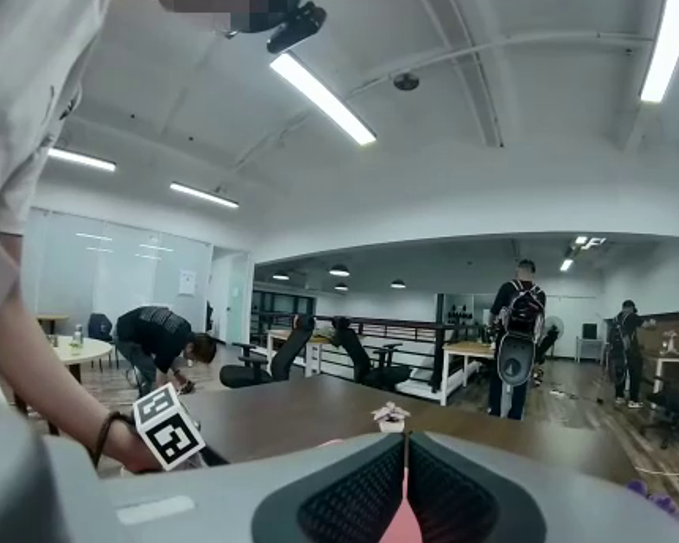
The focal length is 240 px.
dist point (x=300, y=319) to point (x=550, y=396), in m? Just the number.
3.37

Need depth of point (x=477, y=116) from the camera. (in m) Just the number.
2.11

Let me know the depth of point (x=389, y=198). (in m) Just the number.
3.35

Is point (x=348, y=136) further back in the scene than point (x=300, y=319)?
yep

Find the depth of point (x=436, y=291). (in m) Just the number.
4.40

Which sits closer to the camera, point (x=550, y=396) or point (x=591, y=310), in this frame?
point (x=550, y=396)

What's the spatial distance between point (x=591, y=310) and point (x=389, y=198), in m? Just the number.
4.69

